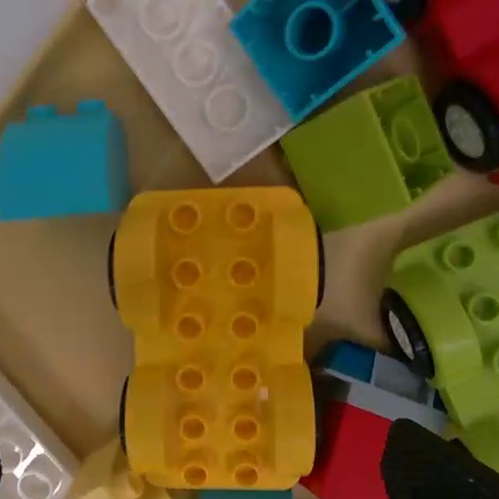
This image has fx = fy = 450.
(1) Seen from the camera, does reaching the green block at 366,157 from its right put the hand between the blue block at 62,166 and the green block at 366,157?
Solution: no
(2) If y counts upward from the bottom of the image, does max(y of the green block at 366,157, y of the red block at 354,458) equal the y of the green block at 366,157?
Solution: yes
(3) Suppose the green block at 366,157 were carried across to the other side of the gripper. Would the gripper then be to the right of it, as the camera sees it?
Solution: yes
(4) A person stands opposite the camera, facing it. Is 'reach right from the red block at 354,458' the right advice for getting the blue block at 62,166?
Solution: yes
